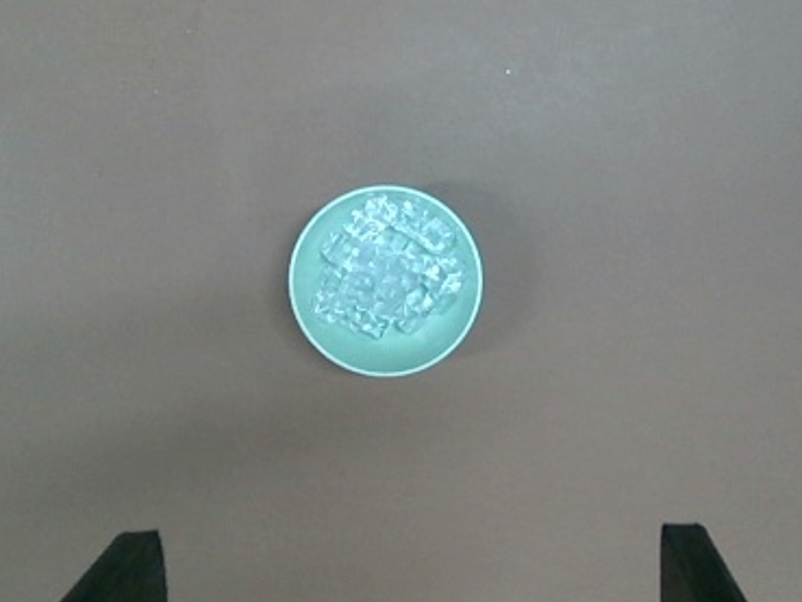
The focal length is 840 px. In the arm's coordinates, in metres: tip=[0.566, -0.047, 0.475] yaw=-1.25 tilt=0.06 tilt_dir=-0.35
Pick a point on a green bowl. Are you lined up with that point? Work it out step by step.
Green bowl: at (401, 353)
Going straight down, the gripper lands at: (428, 274)
Error right in the picture: about -0.021 m
Error up in the picture: about -0.056 m
Picture right, in the arm's axes = (cos(yaw), sin(yaw)) = (cos(-1.25), sin(-1.25)) = (0.315, -0.949)
Picture up, in the arm's axes = (-sin(yaw), cos(yaw)) = (0.949, 0.315)
Move = error right * picture right + error up * picture up = -0.021 * (0.315, -0.949) + (-0.056) * (0.949, 0.315) = (-0.060, 0.002) m
New position = tip + move = (0.566, -0.047) + (-0.060, 0.002) = (0.506, -0.045) m
Distance to move = sqrt((-0.060)^2 + 0.002^2) = 0.060 m
Lined up (within 0.02 m)? 0.060 >= 0.02, so no
